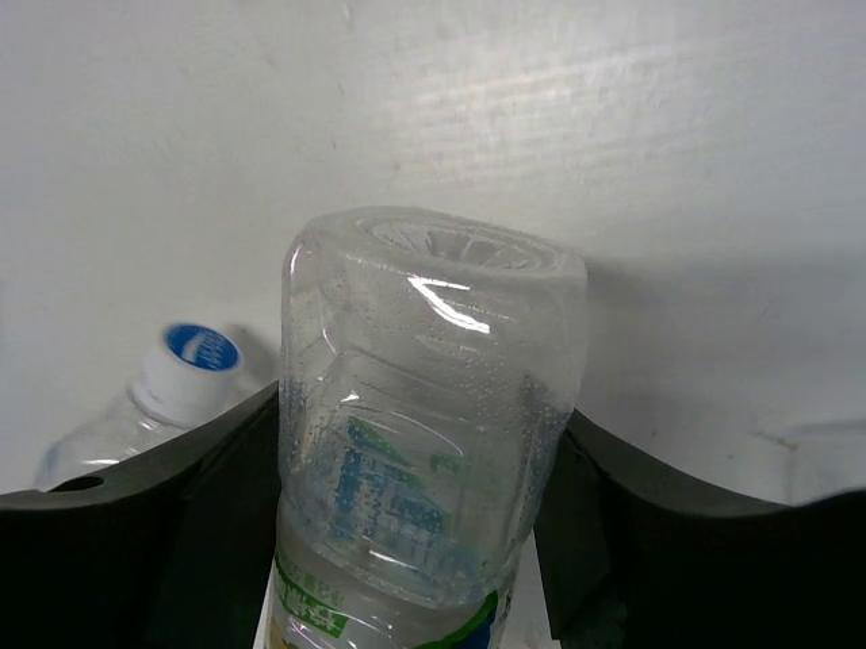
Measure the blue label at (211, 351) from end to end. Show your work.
Real size ≈ 2.5 cm
Edge pixels: (167, 332), (239, 363)
Size in pixels = √((239 − 167)² + (363 − 332)²) = 78 px
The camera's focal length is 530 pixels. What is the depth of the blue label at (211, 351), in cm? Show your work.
Depth = focal length × real size ÷ size in pixels = 530 × 2.5 ÷ 78 = 17.0 cm
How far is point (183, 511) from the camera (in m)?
0.078
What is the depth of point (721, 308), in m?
0.157
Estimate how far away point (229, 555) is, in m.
0.096
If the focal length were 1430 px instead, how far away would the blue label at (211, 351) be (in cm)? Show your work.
Depth = focal length × real size ÷ size in pixels = 1430 × 2.5 ÷ 78 = 45.8 cm
